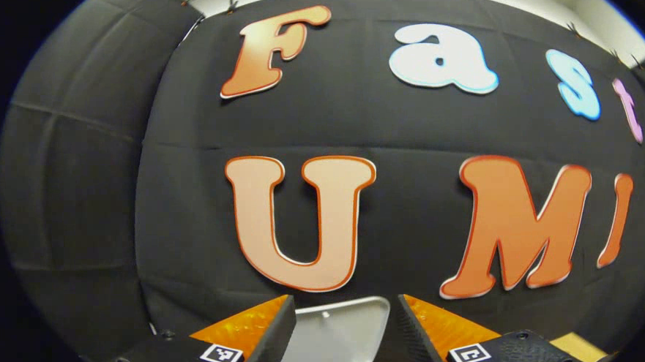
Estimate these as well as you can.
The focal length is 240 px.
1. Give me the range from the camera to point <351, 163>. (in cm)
39.9 cm
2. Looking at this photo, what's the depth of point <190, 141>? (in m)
0.551 m
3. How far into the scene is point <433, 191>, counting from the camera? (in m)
0.374 m
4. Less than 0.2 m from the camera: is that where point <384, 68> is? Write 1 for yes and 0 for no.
0
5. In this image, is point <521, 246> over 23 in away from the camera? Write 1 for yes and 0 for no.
0
